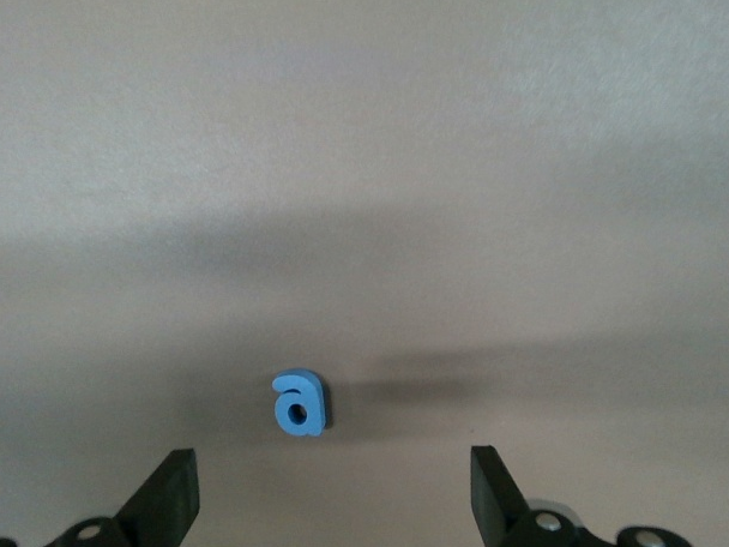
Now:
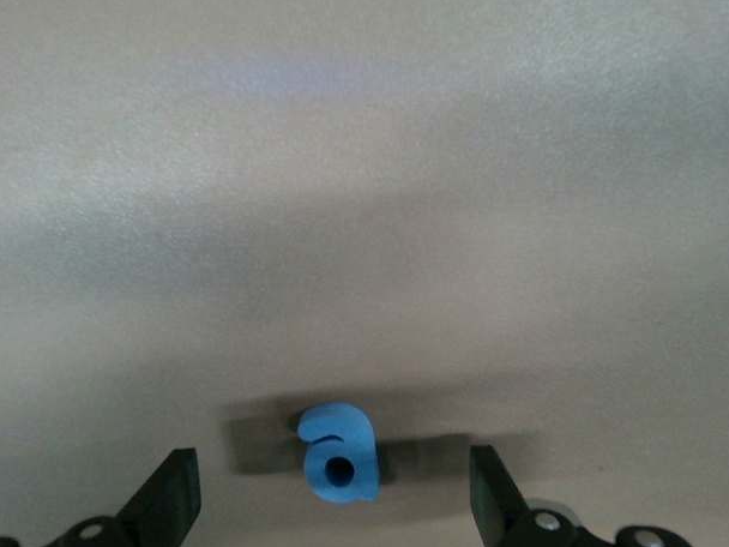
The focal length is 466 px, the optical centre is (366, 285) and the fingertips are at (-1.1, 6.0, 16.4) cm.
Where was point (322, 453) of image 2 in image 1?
[286, 400]
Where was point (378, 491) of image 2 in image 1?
[322, 429]
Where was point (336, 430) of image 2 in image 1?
[298, 385]
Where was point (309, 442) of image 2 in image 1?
[280, 392]
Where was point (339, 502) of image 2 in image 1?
[296, 434]
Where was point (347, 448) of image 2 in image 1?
[303, 398]
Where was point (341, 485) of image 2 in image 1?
[298, 423]
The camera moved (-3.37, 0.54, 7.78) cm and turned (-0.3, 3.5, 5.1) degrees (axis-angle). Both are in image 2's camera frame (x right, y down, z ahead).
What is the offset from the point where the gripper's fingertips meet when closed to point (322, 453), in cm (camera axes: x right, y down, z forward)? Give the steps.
Match in image 1: (286, 400)
Lens distortion: small
Without the rotation = (286, 400) rotated by (0.3, -3.5, -5.1) degrees = (267, 407)
Parallax in x = 267 - 322 = -55 px
Pixels from centre = 267 - 366 = -99 px
Depth = (focal length · move right - pixels from centre · move ahead) / parallax = (466 · (-3.37) - (-99) · 7.78) / (-55) = (-1570.42 - (-770.22)) / (-55) = -800.2 / (-55) = 14.5 cm
Right of the camera = (x - centre x) · depth / focal length = (322 - 366) · 14.5 / 466 = -1.4 cm
Down from the camera = (y - centre y) · depth / focal length = (453 - 285) · 14.5 / 466 = 5.2 cm
Offset = (right, down, depth) - fingertips = (-1.4, 5.2, 14.5) - (-1.1, 6.0, 16.4) = (-0.3, -0.8, -1.9) cm
Between the fingers? yes
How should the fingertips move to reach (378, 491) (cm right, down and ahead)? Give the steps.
Match in image 1: (322, 429)
Lens distortion: small
Without the rotation = (322, 429) rotated by (0.3, -3.5, -5.1) degrees = (306, 432)
Parallax in x = 306 - 378 = -72 px
Pixels from centre = 306 - 366 = -60 px
Depth = (focal length · move right - pixels from centre · move ahead) / parallax = (466 · (-3.37) - (-60) · 7.78) / (-72) = (-1570.42 - (-466.8)) / (-72) = -1103.62 / (-72) = 15.3 cm
Right of the camera = (x - centre x) · depth / focal length = (378 - 366) · 15.3 / 466 = 0.4 cm
Down from the camera = (y - centre y) · depth / focal length = (491 - 285) · 15.3 / 466 = 6.8 cm
Offset = (right, down, depth) - fingertips = (0.4, 6.8, 15.3) - (-1.1, 6.0, 16.4) = (1.5, 0.8, -1.1) cm
Between the fingers? yes
